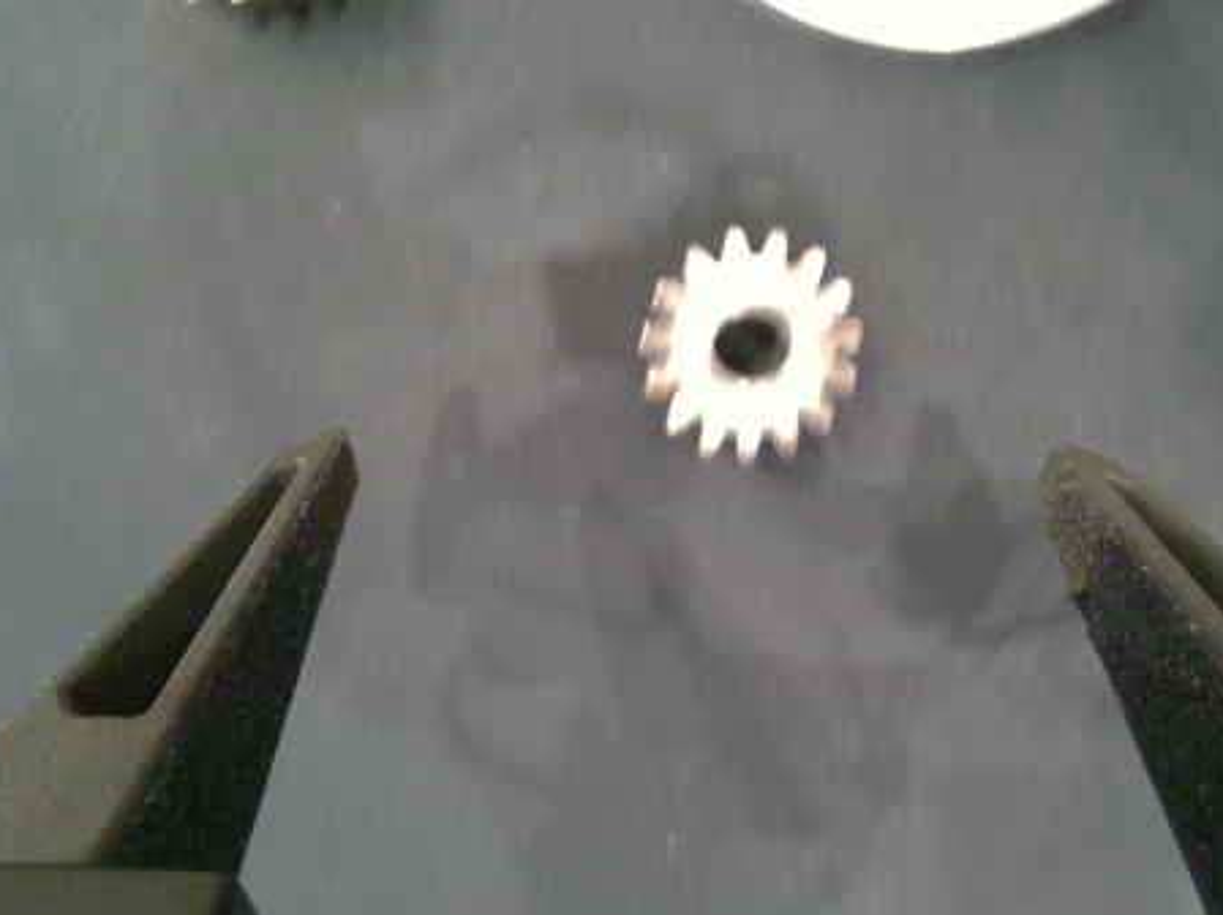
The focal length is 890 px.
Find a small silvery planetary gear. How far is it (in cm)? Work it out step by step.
Position in the image: (747, 349)
Endpoints: (646, 323), (855, 365)
Size in the image = sqrt((855 - 646)**2 + (365 - 323)**2) = 213 px
True size ~ 4.2 cm
Distance = focal length * true size / size in the image = 890 * 4.2 / 213 = 17.5 cm
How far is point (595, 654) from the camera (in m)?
0.212
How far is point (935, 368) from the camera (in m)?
0.195
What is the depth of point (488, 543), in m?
0.206
